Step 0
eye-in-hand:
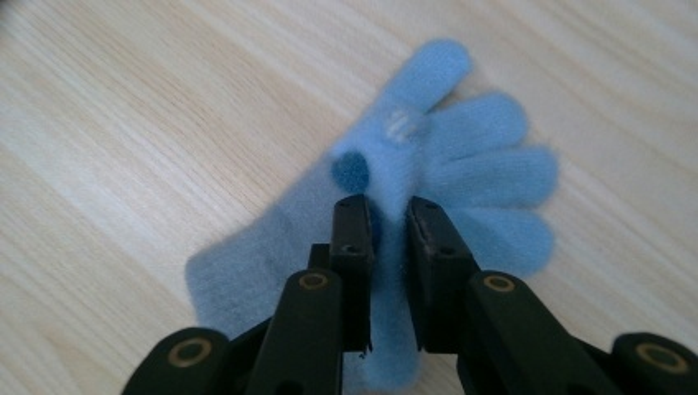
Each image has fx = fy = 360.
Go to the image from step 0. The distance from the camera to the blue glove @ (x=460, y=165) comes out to 9.5 centimetres.
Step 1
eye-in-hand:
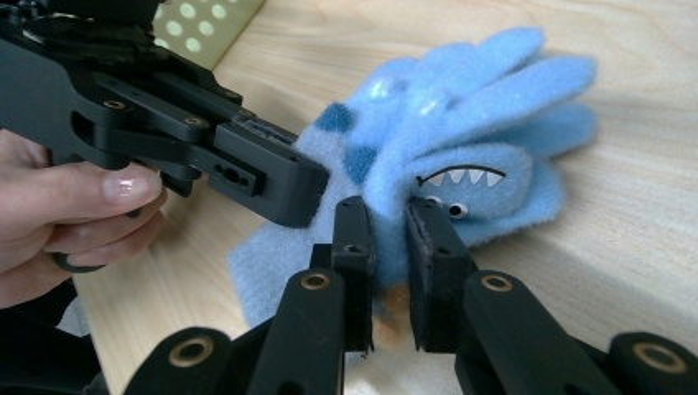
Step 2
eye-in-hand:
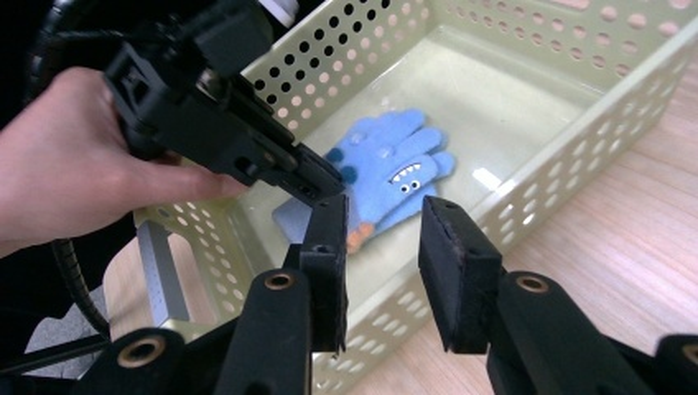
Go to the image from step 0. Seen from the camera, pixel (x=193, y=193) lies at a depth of 12.4 centimetres.
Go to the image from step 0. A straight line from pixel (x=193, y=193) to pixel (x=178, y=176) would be 0.8 centimetres long.
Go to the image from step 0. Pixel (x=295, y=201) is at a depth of 11.4 centimetres.
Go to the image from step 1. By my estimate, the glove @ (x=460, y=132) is 8.9 centimetres from the camera.
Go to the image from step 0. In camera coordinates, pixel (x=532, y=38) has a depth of 12.2 centimetres.
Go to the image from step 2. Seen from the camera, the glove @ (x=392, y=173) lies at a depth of 24.0 centimetres.
